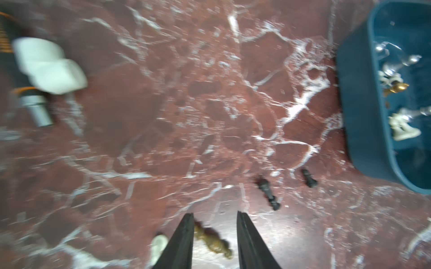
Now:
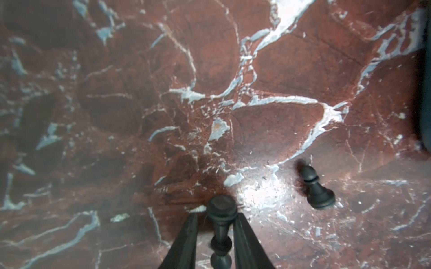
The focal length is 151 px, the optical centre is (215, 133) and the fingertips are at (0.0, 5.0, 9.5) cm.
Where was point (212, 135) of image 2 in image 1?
[267, 154]
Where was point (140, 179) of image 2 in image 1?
[238, 170]
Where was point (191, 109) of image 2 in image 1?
[259, 143]
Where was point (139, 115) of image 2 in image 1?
[240, 144]
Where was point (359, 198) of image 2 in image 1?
[331, 189]
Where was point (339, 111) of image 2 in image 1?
[315, 148]
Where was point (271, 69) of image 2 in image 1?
[288, 131]
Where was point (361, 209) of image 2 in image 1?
[333, 194]
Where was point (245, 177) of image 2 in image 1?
[280, 173]
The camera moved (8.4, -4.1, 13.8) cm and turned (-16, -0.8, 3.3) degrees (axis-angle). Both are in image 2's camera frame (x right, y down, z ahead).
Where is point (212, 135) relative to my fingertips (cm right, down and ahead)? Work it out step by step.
Same point in image 1: (267, 154)
Lens distortion: small
Corrected for the turn = (267, 154) rotated by (16, 0.8, -3.3) degrees = (269, 108)
Shift in x = 269 − 212 = 57 px
Pixels from centre = 269 − 215 = 54 px
Depth = (focal length × move right − pixels from centre × move ahead) / shift = (151 × 8.4 − 54 × 13.8) / 57 = (1268.4 − 745.2) / 57 = 523.2 / 57 = 9.2 cm
Right of the camera = (x − centre x) × depth / focal length = (212 − 215) × 9.2 / 151 = -0.2 cm
Down from the camera = (y − centre y) × depth / focal length = (135 − 133) × 9.2 / 151 = 0.1 cm
Offset = (right, down, depth) − fingertips = (-0.2, 0.1, 9.2) − (0.0, 5.0, 9.5) = (-0.2, -4.9, -0.3) cm
Would closing now pinch that exact spot? no
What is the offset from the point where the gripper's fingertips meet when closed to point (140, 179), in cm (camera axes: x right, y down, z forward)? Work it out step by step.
Same point in image 1: (238, 170)
Lens distortion: small
Corrected for the turn = (238, 170) rotated by (16, 0.8, -3.3) degrees = (240, 126)
Shift in x = 240 − 140 = 100 px
Pixels from centre = 240 − 215 = 25 px
Depth = (focal length × move right − pixels from centre × move ahead) / shift = (151 × 8.4 − 25 × 13.8) / 100 = (1268.4 − 345) / 100 = 923.4 / 100 = 9.2 cm
Right of the camera = (x − centre x) × depth / focal length = (140 − 215) × 9.2 / 151 = -4.6 cm
Down from the camera = (y − centre y) × depth / focal length = (179 − 133) × 9.2 / 151 = 2.8 cm
Offset = (right, down, depth) − fingertips = (-4.6, 2.8, 9.2) − (0.0, 5.0, 9.5) = (-4.6, -2.2, -0.3) cm
Would closing now pinch that exact spot? no
